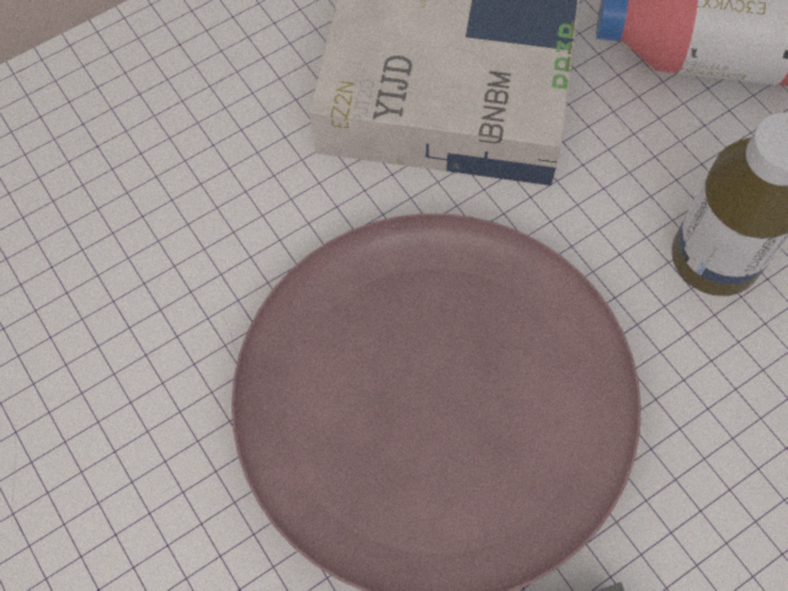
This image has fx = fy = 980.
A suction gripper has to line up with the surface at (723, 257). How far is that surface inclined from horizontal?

about 90 deg

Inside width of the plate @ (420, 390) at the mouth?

about 20 centimeters

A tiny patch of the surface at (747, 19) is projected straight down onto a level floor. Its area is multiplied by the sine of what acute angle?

about 60 deg

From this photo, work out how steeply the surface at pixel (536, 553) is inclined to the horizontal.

about 27 deg

